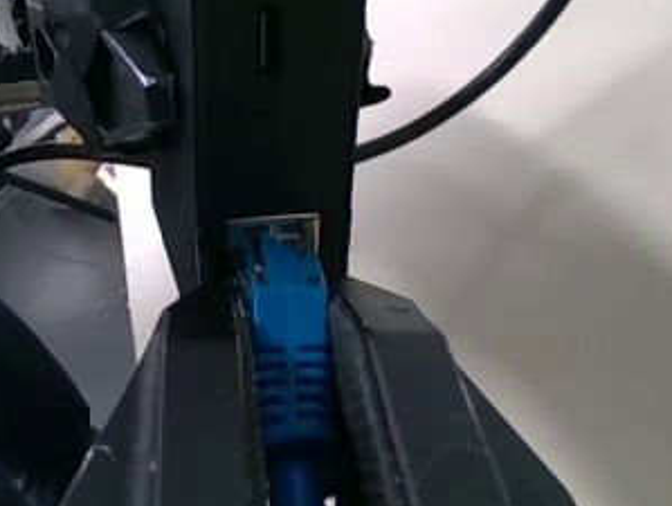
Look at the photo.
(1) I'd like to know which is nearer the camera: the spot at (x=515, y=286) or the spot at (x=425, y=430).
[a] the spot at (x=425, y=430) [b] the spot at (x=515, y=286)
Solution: [a] the spot at (x=425, y=430)
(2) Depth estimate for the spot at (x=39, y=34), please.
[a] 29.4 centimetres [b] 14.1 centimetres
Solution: [b] 14.1 centimetres
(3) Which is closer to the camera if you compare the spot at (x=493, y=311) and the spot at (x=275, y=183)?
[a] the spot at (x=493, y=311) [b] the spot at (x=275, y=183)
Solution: [b] the spot at (x=275, y=183)
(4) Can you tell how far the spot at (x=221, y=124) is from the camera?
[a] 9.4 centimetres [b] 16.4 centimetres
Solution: [a] 9.4 centimetres
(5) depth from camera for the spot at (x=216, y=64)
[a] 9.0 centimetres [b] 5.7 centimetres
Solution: [a] 9.0 centimetres
